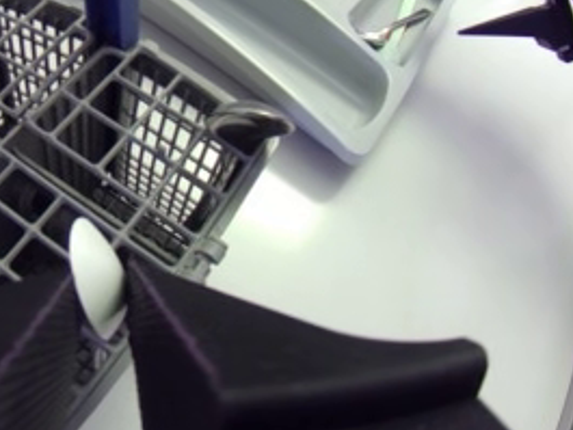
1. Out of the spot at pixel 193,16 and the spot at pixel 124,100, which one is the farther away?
the spot at pixel 193,16
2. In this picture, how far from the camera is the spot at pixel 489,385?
302 mm
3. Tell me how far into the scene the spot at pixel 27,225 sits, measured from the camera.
127 mm
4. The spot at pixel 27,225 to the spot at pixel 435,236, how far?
275 mm
